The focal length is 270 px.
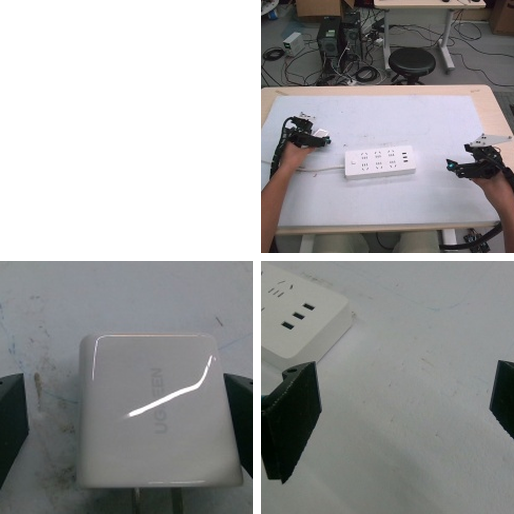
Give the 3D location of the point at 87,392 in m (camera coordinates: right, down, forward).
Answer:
(-0.012, 0.001, 0.080)

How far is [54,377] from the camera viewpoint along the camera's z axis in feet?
0.36

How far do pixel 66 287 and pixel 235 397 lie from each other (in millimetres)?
91

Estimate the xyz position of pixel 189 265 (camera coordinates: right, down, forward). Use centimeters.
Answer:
(3.2, -6.3, 14.1)

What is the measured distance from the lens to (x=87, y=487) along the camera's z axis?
0.07 m

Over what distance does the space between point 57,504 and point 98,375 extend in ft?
0.16

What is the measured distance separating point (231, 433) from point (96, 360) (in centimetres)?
4.4

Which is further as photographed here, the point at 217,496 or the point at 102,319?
the point at 102,319

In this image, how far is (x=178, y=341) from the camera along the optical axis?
0.08 m

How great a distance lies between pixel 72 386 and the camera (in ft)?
0.36

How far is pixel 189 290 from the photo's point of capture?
5.32 inches

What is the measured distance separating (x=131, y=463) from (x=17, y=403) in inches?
1.68

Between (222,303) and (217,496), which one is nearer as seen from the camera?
(217,496)

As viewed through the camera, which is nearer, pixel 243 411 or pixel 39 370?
pixel 243 411

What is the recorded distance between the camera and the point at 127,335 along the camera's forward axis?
0.09 meters

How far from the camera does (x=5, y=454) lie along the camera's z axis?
0.07 meters

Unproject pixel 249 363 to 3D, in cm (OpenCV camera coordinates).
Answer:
(5.3, -1.0, 12.2)

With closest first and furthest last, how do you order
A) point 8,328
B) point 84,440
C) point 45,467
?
point 84,440 < point 45,467 < point 8,328

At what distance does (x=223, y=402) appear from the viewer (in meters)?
0.08

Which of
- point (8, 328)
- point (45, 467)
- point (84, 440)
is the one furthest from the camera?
point (8, 328)

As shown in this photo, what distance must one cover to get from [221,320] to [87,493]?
0.10 meters

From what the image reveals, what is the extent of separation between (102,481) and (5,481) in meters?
0.04

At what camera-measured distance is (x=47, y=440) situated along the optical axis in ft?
0.33
